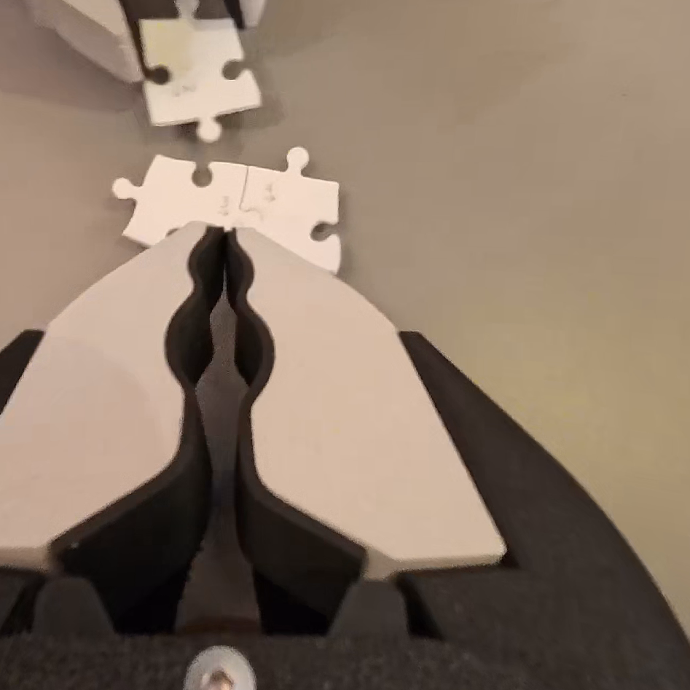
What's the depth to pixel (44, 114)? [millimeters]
Roughly 147 millimeters.
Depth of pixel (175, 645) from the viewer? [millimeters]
Roughly 54 millimeters from the viewpoint.
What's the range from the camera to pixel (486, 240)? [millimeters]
It's 160 millimeters away.
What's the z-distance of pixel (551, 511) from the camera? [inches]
The depth is 3.0 inches.
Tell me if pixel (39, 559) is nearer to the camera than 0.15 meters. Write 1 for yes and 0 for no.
1
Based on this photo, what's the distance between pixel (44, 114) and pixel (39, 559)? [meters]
I get 0.135 meters.
